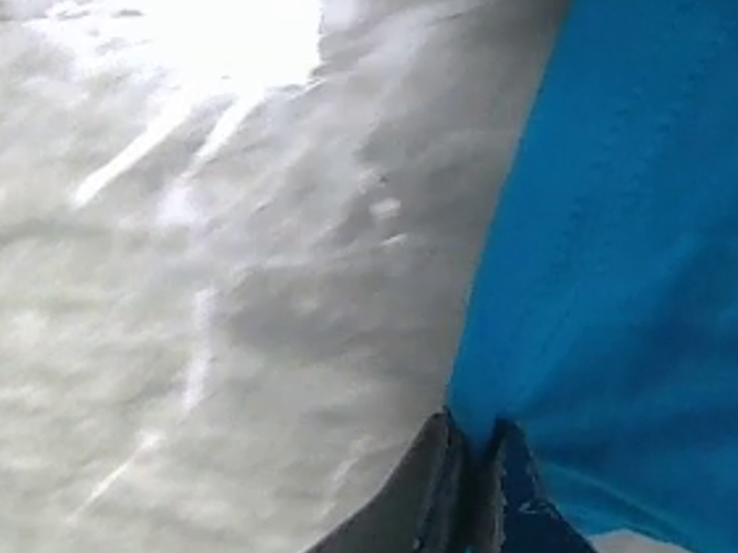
The surface at [43, 154] is at a depth of 139 mm.
The camera sees the surface at [586, 43] at a depth of 123 mm.
Relative to the camera, the surface at [288, 367] sits at a depth of 151 mm.
The distance from the camera to the surface at [683, 422] is 146 mm.
